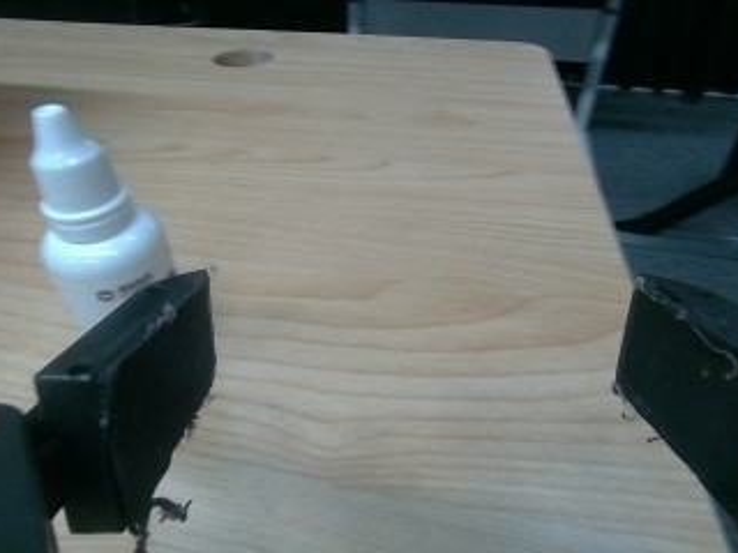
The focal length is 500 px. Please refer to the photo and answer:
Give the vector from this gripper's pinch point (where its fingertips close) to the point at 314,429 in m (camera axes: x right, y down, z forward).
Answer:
(-0.024, 0.038, 0.033)

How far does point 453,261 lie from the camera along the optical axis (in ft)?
0.678

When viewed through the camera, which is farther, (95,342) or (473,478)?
(473,478)

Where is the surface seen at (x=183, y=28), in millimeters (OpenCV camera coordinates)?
(-177, -237, 475)

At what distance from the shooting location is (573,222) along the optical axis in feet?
0.754

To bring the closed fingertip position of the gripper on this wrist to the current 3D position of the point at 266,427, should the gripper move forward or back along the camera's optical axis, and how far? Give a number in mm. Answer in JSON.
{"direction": "forward", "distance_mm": 33}

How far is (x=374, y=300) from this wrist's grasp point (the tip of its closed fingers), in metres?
0.075

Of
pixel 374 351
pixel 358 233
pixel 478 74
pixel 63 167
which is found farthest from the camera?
pixel 478 74

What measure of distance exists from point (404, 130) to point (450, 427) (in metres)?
0.207

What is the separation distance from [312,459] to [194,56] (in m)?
0.381

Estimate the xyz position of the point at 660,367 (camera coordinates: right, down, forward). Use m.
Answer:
(0.048, 0.015, 0.082)

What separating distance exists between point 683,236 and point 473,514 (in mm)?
1428

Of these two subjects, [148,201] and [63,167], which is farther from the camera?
[148,201]

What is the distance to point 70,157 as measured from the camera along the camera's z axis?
4.68 inches

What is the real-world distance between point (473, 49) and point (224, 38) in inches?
8.81

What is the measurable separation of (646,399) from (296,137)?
0.826 ft

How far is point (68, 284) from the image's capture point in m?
0.134

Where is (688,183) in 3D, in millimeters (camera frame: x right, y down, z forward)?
(968, -283, 1516)

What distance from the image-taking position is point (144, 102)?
0.336 meters

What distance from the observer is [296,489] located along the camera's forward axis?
131mm

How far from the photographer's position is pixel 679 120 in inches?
73.95

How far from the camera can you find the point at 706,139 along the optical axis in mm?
1752

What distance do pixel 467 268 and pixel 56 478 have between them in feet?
0.540

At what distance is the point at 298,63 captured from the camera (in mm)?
400

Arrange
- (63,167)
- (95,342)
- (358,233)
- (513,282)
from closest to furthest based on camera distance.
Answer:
(95,342) < (63,167) < (513,282) < (358,233)

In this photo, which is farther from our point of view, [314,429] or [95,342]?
[314,429]

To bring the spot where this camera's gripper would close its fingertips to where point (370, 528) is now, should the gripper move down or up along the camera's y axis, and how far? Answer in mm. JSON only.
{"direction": "down", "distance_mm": 56}
